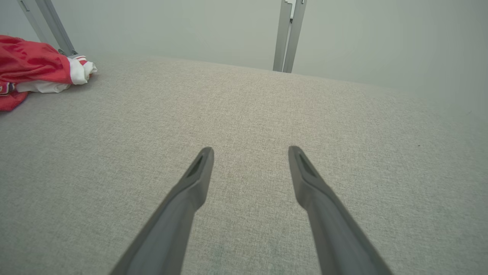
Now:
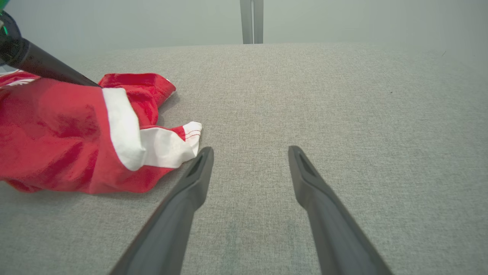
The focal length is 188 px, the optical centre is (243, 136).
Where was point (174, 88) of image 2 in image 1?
moved
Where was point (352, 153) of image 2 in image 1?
[381, 198]
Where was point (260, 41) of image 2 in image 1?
[289, 71]
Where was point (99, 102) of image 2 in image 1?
moved
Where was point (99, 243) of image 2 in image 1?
hidden
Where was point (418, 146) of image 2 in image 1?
[443, 201]
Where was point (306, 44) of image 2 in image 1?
[338, 84]
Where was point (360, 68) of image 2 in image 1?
[390, 116]
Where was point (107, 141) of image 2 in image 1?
moved
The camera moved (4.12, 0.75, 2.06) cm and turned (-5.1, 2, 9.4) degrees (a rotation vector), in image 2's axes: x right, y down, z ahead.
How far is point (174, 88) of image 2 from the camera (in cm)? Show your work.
In image 1: it moved, so can't triangulate
Depth by eye: about 24.4 cm
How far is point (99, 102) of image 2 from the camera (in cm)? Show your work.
In image 1: it moved, so can't triangulate
Depth by eye: about 15.0 cm
